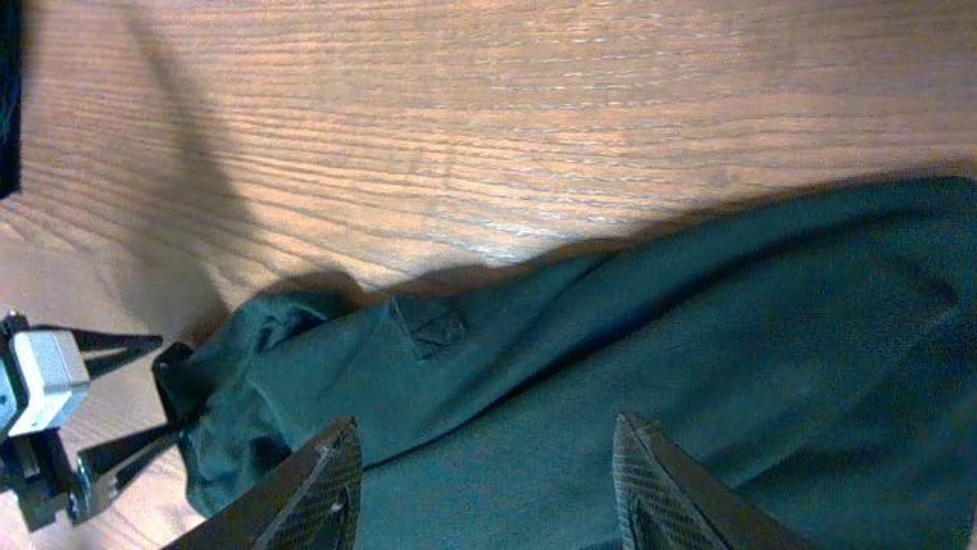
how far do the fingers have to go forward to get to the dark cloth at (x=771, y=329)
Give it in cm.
~10.3cm
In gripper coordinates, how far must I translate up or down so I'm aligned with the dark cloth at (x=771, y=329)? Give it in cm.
3.4cm down
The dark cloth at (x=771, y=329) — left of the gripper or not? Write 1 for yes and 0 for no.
0
